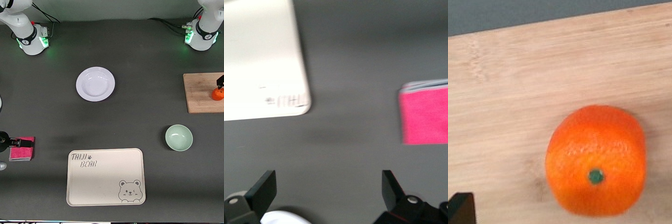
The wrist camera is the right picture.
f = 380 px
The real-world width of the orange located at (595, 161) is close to 6.1 centimetres.
